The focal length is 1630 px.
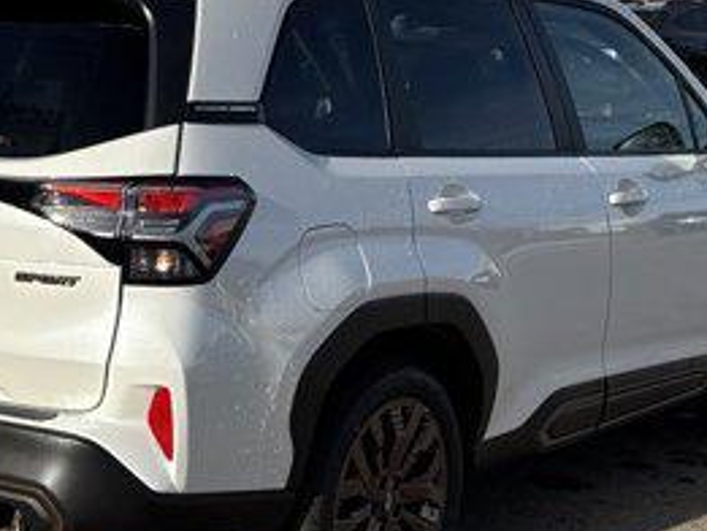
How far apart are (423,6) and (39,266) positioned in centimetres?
149

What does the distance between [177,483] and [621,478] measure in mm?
2701

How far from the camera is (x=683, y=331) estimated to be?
5.54 meters

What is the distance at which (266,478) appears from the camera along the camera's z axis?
3744 mm

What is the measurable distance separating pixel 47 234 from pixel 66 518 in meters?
0.63

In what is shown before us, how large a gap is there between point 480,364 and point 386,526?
20.9 inches

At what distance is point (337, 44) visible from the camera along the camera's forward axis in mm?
4134

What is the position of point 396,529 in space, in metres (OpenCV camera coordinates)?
(0.11, 0.69, 4.24)

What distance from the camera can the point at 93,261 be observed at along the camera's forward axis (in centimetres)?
352

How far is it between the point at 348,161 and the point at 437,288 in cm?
42

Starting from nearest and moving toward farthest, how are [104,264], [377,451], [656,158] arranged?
[104,264] < [377,451] < [656,158]

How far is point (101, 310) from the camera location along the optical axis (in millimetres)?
3528

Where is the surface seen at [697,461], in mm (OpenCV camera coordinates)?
(1279, 734, 6183)

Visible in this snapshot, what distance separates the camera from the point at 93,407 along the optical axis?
356 cm

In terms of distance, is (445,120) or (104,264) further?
(445,120)

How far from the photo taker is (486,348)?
4.43 meters

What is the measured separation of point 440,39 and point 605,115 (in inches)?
33.9

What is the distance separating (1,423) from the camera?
3.59 meters

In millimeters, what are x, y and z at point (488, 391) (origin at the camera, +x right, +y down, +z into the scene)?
(370, 347, 4515)

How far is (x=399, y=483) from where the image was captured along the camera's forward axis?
426 cm

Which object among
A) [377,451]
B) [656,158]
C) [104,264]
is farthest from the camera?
[656,158]

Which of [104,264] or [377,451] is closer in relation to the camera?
[104,264]

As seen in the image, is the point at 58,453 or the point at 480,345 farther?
the point at 480,345
